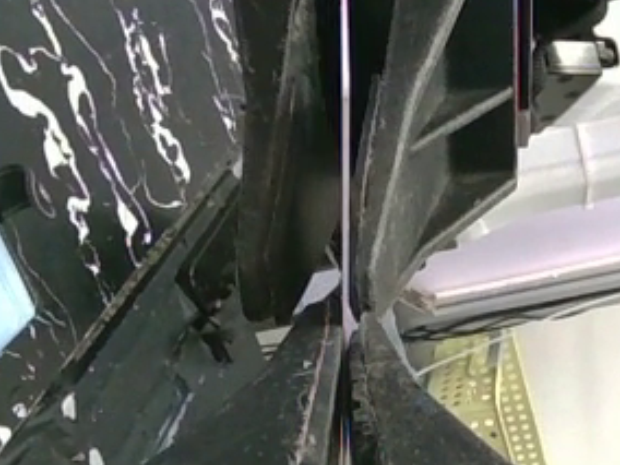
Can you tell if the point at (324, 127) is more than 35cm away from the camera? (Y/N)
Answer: N
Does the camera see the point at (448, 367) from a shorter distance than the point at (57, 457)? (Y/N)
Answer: N
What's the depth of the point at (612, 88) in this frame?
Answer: Somewhere near 34.8cm.
